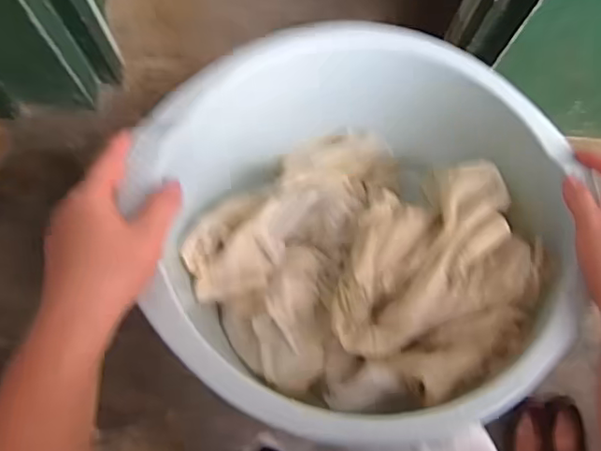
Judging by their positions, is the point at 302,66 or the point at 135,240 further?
the point at 302,66

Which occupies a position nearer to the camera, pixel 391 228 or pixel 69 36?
pixel 391 228

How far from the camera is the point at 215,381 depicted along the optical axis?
409 millimetres

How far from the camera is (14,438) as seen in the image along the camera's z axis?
0.355 metres

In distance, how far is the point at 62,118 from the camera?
1.482 metres

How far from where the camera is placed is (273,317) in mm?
497

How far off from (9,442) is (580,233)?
398 mm

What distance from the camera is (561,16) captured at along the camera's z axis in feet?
3.362

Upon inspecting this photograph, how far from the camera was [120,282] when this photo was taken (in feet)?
1.314

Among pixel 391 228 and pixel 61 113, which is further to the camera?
pixel 61 113

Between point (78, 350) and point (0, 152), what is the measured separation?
1.251m

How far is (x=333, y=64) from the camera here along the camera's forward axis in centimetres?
56.6

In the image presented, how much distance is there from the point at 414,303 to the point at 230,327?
171mm

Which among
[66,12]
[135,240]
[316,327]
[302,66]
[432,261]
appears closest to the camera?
[135,240]

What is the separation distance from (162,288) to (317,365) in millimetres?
153

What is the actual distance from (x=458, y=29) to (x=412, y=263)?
1.025 m

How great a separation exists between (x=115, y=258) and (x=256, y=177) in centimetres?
20.6

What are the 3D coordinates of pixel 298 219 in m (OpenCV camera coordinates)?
(0.001, -0.005, 0.520)

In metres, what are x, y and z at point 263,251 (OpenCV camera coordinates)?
(-0.029, 0.023, 0.513)

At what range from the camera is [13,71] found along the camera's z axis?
1.362 metres

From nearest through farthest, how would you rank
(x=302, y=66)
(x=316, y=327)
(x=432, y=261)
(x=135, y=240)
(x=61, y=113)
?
1. (x=135, y=240)
2. (x=432, y=261)
3. (x=316, y=327)
4. (x=302, y=66)
5. (x=61, y=113)

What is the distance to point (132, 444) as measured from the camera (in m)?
1.353

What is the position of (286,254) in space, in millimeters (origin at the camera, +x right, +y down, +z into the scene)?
(-10, 26, 525)
